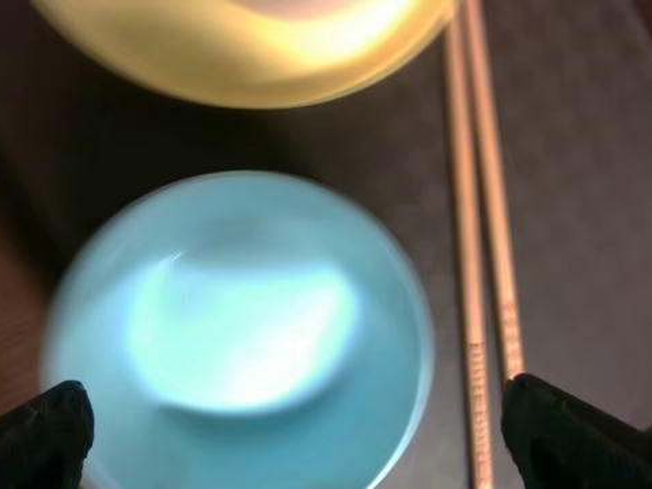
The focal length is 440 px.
deeper object, the spot at pixel x=228, y=203 vs the spot at pixel x=35, y=416: The spot at pixel x=228, y=203.
proximity winner the spot at pixel x=113, y=120 vs the spot at pixel x=531, y=298: The spot at pixel x=113, y=120.
the spot at pixel x=568, y=223 z distance from camera: 21 cm.
the spot at pixel x=250, y=382 depth from viewpoint: 19 cm.
line length the spot at pixel x=113, y=120 to the spot at pixel x=35, y=416: 14 cm.
the spot at pixel x=428, y=314 camera distance: 20 cm.
the spot at pixel x=228, y=203–the spot at pixel x=250, y=382 distance: 8 cm.
